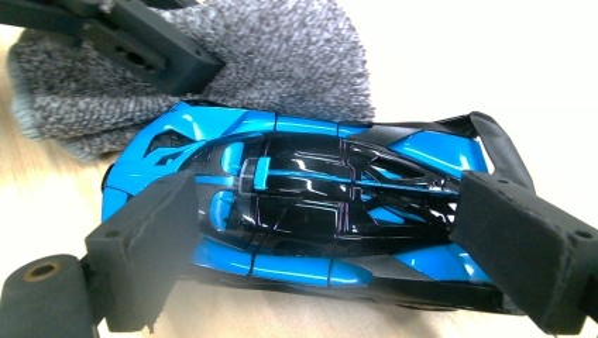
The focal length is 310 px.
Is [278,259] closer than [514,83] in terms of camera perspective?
Yes

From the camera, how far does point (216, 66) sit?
116 millimetres

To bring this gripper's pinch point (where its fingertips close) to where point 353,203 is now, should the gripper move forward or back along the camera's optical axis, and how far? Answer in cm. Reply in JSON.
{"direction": "back", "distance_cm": 1.9}

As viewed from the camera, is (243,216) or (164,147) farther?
(164,147)

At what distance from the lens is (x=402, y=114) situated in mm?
153

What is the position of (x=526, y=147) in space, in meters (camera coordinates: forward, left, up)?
(0.147, -0.110, 0.010)

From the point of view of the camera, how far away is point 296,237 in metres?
0.093

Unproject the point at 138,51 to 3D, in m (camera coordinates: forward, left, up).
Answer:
(0.104, 0.054, 0.040)

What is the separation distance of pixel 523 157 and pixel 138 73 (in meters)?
0.170

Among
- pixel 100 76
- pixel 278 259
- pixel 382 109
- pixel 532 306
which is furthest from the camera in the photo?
pixel 382 109

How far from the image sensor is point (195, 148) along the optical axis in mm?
114

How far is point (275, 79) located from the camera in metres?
0.118

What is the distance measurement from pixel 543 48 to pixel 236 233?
20.4cm

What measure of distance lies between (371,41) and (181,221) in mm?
150

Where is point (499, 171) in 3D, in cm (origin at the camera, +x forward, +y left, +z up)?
(9.6, -6.4, -0.1)

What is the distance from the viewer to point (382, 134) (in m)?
0.111

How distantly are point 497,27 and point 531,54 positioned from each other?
0.026 meters

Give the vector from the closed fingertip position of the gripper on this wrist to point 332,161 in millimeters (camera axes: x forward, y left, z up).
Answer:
(-12, -2, 9)

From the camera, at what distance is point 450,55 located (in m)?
0.174

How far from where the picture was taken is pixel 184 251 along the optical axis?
0.263 ft

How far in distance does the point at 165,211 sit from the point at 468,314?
111 millimetres

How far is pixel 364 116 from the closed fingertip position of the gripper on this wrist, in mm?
35

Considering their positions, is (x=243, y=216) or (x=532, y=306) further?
(x=243, y=216)

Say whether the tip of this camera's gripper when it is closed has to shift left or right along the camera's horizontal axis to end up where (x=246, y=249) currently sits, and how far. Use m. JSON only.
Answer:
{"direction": "left", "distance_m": 0.025}

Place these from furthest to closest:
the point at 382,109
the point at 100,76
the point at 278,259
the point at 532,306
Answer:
the point at 382,109 > the point at 100,76 > the point at 278,259 > the point at 532,306

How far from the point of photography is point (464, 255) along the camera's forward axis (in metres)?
0.088

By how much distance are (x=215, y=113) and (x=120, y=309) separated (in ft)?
0.248
